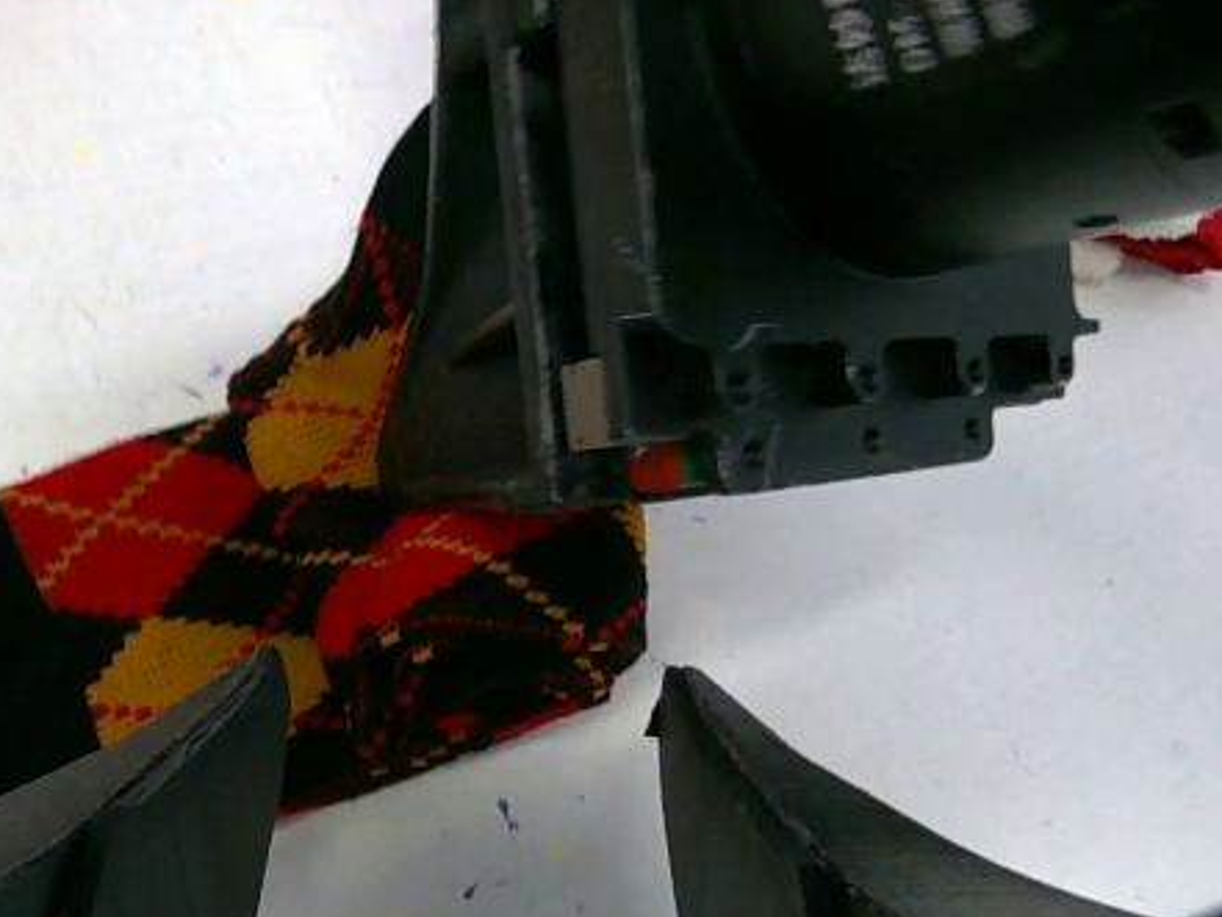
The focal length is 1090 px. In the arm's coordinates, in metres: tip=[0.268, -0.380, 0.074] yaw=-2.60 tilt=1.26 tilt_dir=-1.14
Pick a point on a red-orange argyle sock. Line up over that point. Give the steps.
Red-orange argyle sock: pixel (78, 599)
Spot straight below the gripper: (416, 729)
Offset right in the picture ~ -0.055 m
Offset up in the picture ~ 0.019 m
Picture right, in the arm's axes = (cos(yaw), sin(yaw)) = (cos(-2.60), sin(-2.60)) = (-0.857, -0.516)
Picture up, in the arm's axes = (-sin(yaw), cos(yaw)) = (0.516, -0.857)
Move = offset right * picture right + offset up * picture up = -0.055 * (-0.857, -0.516) + 0.019 * (0.516, -0.857) = (0.057, 0.012) m
Target = tip + move = (0.268, -0.380) + (0.057, 0.012) = (0.325, -0.368) m
Distance to move = sqrt(0.057**2 + 0.012**2) = 0.058 m
Lined up before moving (within 0.02 m)? 0.058 >= 0.02, so no
